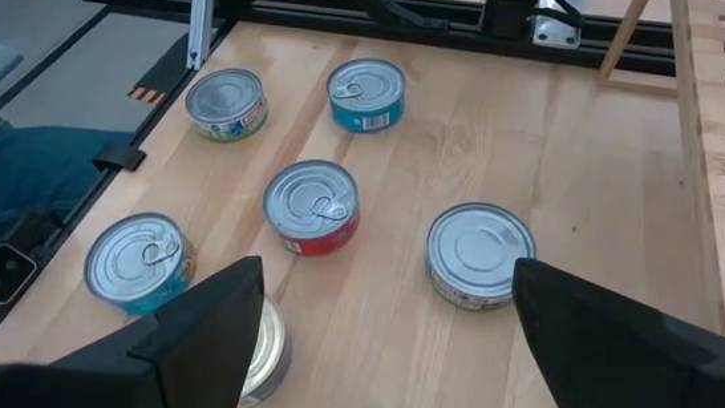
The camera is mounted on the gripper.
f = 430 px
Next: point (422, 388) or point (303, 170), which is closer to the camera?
point (422, 388)
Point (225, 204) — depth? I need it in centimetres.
42.2 cm
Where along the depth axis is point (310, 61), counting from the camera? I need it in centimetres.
54.4 cm
